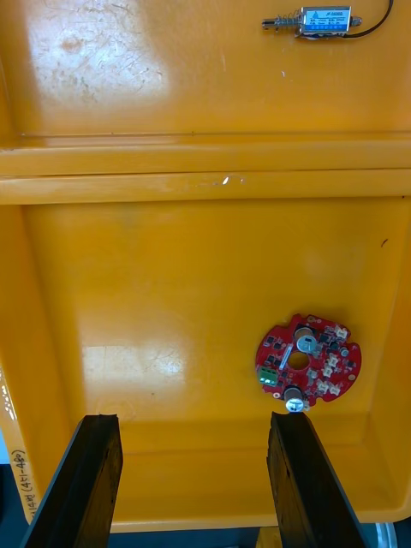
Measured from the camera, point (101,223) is 25.9cm away.
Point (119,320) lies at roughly 29.0cm from the camera.
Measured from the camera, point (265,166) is 18.5cm away.
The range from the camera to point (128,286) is 27.9cm.
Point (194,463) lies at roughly 33.5cm from the camera.
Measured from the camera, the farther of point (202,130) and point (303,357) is point (303,357).
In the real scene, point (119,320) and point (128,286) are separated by 3.4cm, point to point.
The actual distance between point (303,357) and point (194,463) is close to 15.6cm.
